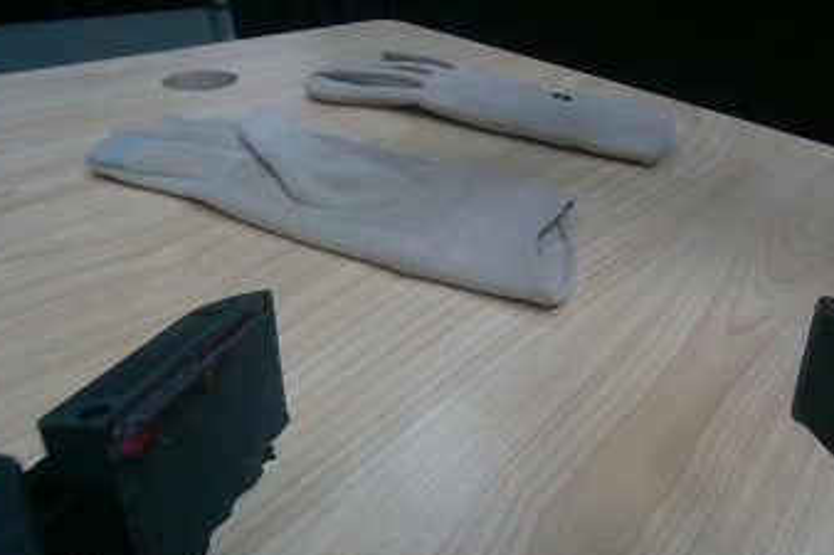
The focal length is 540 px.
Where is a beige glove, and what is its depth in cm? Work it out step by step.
Pixel: (595, 124)
Opposite edges: (325, 69), (671, 137)
Size in pixels = sqrt((671 - 325)**2 + (137 - 69)**2) = 353 px
Real size ~ 23.6 cm
Distance from the camera = focal length * real size / size in pixels = 540 * 23.6 / 353 = 36.1 cm
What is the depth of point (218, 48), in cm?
45.1
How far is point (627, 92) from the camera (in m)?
0.420
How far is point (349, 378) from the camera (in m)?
0.169
